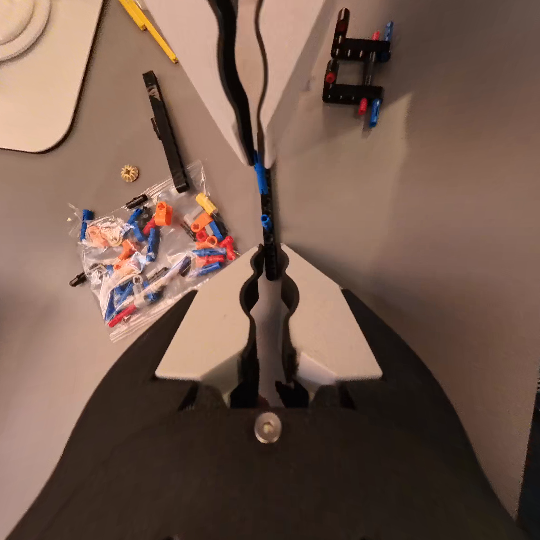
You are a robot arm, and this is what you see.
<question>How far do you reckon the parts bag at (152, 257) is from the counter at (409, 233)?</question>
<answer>7 inches.</answer>
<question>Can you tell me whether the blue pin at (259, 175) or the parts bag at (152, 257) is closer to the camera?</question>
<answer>The blue pin.</answer>
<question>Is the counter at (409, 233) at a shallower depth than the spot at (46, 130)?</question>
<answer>Yes.</answer>
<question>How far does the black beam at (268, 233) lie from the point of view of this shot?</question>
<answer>6 inches.</answer>
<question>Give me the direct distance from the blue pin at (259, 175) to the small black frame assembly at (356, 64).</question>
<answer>5 inches.</answer>
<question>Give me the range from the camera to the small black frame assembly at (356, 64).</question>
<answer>6 inches.</answer>
